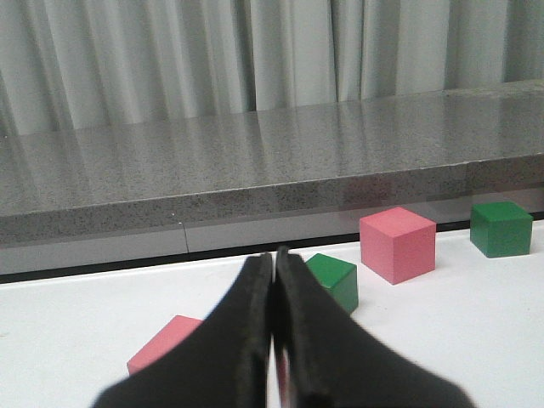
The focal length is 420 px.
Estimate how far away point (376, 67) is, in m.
1.130
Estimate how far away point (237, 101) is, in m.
1.136
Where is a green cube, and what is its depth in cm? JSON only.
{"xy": [333, 279], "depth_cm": 40.1}
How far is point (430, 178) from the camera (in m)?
0.537
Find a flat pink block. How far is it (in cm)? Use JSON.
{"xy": [162, 342], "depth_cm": 32.6}
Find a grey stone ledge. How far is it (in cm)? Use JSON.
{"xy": [255, 170], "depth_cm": 60.3}
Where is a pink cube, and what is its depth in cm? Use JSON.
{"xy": [397, 245], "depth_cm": 45.2}
